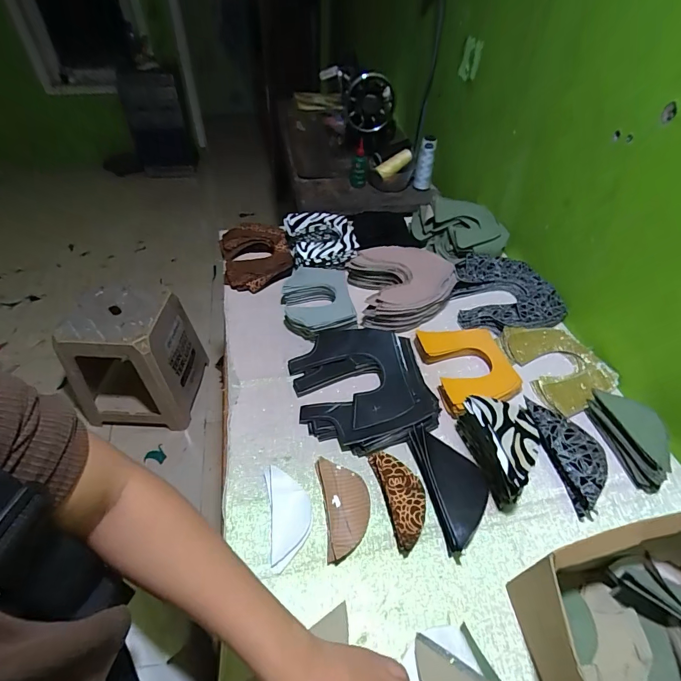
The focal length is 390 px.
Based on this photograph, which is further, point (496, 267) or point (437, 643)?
point (496, 267)

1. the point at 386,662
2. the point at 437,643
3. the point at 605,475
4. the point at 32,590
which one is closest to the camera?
the point at 32,590

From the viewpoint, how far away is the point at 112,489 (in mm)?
279

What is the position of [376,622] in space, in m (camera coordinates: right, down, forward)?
(0.037, 0.289, 0.398)

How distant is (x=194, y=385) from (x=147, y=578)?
1.19 meters

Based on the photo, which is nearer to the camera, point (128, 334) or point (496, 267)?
point (496, 267)

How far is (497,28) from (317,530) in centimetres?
101.9

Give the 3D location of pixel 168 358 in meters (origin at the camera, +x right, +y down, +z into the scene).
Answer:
(-0.532, 0.055, 1.205)

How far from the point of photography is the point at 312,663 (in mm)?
292

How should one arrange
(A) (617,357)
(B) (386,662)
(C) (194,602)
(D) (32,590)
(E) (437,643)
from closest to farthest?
(D) (32,590), (C) (194,602), (B) (386,662), (E) (437,643), (A) (617,357)

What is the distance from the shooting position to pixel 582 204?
0.65 metres

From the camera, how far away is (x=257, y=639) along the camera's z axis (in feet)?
0.93

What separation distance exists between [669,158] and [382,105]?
67.8 centimetres

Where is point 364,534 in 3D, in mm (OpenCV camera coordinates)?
(27, 223, 447)

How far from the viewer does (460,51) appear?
0.93m

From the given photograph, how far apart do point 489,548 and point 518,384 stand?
23.5 centimetres

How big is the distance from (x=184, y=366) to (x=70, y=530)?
3.600ft

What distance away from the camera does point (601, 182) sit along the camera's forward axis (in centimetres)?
59.6

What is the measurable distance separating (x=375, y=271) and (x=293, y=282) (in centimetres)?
15.4

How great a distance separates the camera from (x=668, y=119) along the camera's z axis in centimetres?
48.8

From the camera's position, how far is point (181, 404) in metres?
1.28

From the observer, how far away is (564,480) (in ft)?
1.65

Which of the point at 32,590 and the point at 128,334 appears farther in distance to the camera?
the point at 128,334
